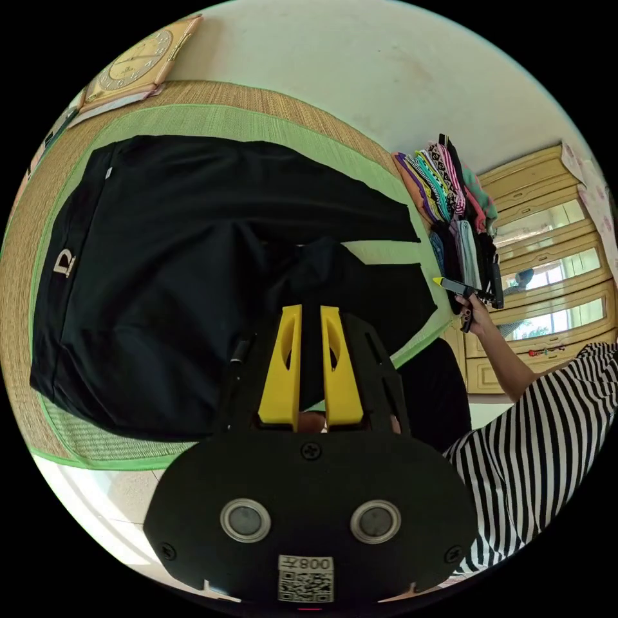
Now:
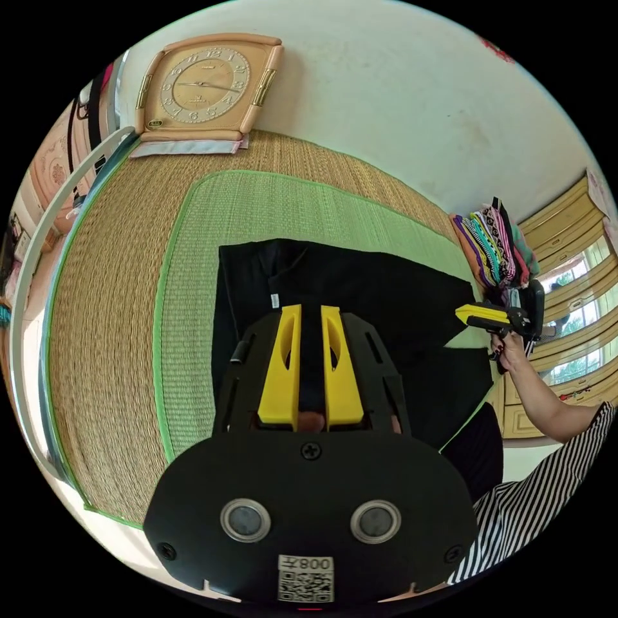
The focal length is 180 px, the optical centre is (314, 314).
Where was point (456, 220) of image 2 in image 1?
[398, 157]
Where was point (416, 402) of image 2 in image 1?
[306, 307]
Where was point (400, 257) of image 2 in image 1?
[297, 157]
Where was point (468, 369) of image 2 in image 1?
[408, 291]
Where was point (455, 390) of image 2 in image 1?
[386, 309]
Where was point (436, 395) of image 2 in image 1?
[349, 306]
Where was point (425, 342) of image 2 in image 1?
[327, 237]
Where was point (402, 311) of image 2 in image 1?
[287, 199]
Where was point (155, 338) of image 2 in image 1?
out of view
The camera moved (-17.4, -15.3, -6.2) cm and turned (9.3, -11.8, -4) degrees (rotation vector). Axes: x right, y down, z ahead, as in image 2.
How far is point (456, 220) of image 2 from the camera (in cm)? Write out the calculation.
In image 1: (398, 157)
Lens distortion: too large to triangulate
Depth ≈ 77.0 cm
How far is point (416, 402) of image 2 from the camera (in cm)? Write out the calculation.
In image 1: (306, 307)
Lens distortion: too large to triangulate
Depth ≈ 31.8 cm
